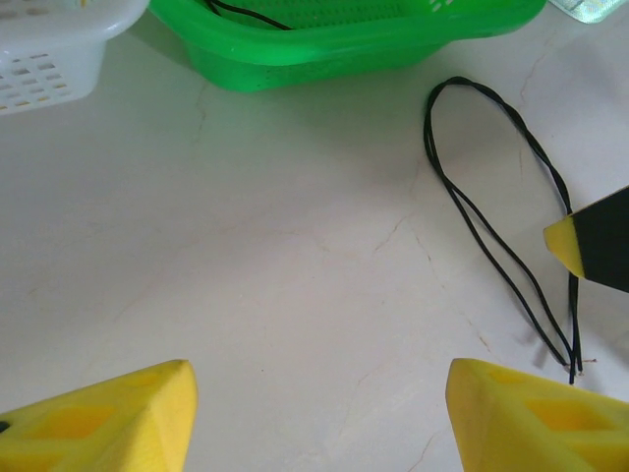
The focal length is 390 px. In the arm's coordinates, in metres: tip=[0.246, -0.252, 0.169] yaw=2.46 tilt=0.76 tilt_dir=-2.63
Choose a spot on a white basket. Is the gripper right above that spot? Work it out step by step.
White basket: at (53, 39)
Going straight down, the gripper lands at: (238, 353)
Error right in the image ≈ -0.083 m
Error up in the image ≈ 0.113 m
Image right, in the arm's axes = (cos(yaw), sin(yaw)) = (cos(2.46), sin(2.46)) = (-0.777, 0.630)
Image up, in the arm's axes = (-sin(yaw), cos(yaw)) = (-0.630, -0.777)
Move = error right * image right + error up * image up = -0.083 * (-0.777, 0.630) + 0.113 * (-0.630, -0.777) = (-0.007, -0.140) m
Goal = tip + move = (0.246, -0.252) + (-0.007, -0.140) = (0.239, -0.392) m
Length of the move = sqrt((-0.007)^2 + (-0.140)^2) = 0.140 m
Lined up (within 0.02 m)? 0.140 >= 0.02, so no
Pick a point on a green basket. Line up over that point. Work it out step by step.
Green basket: at (339, 36)
Going straight down, the gripper lands at: (238, 353)
Error right in the image ≈ 0.030 m
Error up in the image ≈ 0.149 m
Image right, in the arm's axes = (cos(yaw), sin(yaw)) = (cos(2.46), sin(2.46)) = (-0.777, 0.630)
Image up, in the arm's axes = (-sin(yaw), cos(yaw)) = (-0.630, -0.777)
Move = error right * image right + error up * image up = 0.030 * (-0.777, 0.630) + 0.149 * (-0.630, -0.777) = (-0.117, -0.097) m
Goal = tip + move = (0.246, -0.252) + (-0.117, -0.097) = (0.129, -0.349) m
Length of the move = sqrt((-0.117)^2 + (-0.097)^2) = 0.152 m
Lined up before moving (within 0.02 m)? 0.152 >= 0.02, so no
